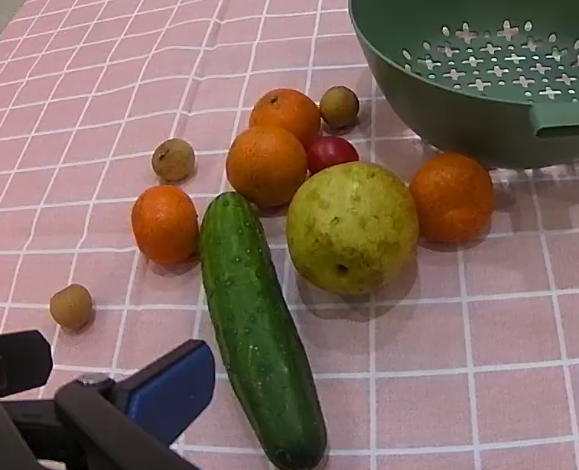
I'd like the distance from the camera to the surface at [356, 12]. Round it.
Approx. 32 centimetres
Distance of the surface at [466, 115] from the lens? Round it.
Approx. 26 centimetres
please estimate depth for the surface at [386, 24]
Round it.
Approx. 36 centimetres
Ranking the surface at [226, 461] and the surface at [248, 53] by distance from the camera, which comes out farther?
The surface at [248, 53]
